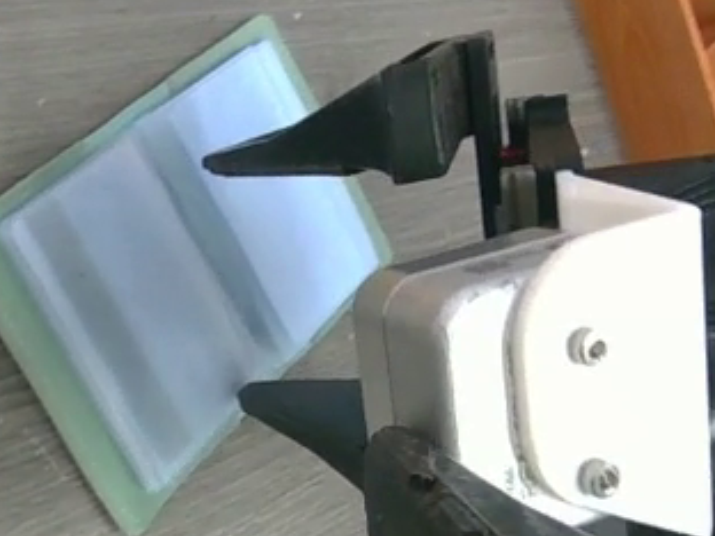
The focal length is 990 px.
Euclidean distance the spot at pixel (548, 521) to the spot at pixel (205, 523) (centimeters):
22.0
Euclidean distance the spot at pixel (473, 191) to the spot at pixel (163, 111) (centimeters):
17.4
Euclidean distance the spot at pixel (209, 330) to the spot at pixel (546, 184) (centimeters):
15.0
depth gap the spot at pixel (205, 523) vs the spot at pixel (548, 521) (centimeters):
20.2
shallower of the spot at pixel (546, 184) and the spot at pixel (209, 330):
spot at pixel (546, 184)
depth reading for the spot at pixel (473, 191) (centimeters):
44.2
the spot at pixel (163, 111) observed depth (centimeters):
30.7
